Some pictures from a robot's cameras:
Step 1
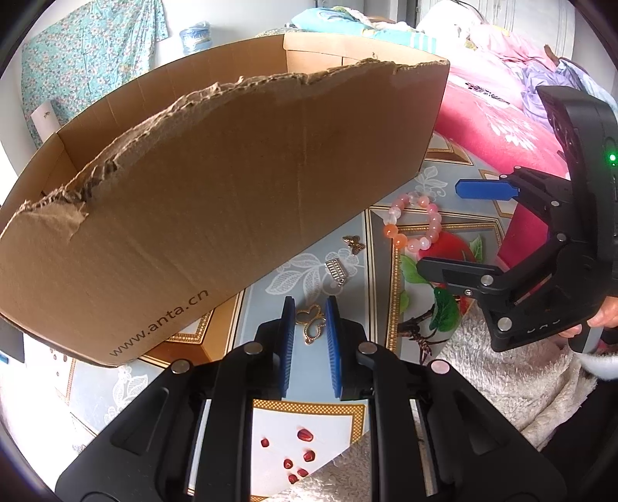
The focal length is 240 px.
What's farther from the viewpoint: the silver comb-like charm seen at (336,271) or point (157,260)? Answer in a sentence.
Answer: The silver comb-like charm seen at (336,271) is the more distant one.
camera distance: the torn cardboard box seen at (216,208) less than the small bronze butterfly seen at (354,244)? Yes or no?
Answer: yes
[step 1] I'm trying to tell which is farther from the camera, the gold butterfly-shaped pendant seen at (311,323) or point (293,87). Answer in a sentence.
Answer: I'd go with the gold butterfly-shaped pendant seen at (311,323).
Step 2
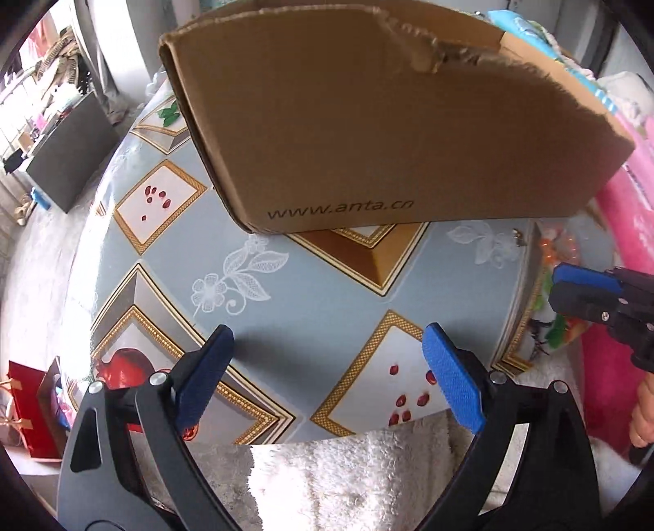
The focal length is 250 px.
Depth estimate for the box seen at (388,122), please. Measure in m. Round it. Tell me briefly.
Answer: 0.08 m or so.
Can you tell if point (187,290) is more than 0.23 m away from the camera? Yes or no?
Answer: no
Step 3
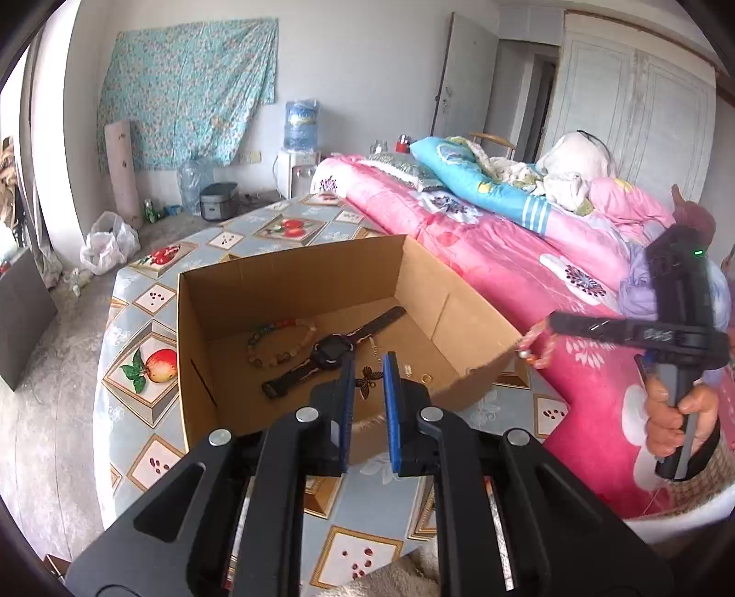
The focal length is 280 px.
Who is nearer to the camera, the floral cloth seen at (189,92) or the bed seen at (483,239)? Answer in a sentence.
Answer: The bed is the nearer one.
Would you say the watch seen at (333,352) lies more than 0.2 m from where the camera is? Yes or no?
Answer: yes
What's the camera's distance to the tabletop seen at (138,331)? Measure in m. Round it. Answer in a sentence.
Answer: It's roughly 0.31 m from the lens.
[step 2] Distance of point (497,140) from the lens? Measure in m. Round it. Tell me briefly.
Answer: About 0.08 m.
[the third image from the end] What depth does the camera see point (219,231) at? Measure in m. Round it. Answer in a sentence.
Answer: I'd estimate 0.10 m.
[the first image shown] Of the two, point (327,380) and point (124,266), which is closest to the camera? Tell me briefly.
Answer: Going with point (124,266).
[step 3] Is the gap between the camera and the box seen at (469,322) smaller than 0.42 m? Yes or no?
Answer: yes
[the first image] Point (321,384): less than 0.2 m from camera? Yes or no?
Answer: yes
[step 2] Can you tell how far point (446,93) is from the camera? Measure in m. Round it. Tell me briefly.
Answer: Approximately 0.06 m.
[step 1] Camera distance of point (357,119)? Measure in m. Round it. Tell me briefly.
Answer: Approximately 0.10 m.
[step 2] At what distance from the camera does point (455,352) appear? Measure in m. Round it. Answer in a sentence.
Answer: It's roughly 0.09 m from the lens.
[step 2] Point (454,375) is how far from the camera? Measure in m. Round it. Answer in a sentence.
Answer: Point (454,375) sits about 0.08 m away.
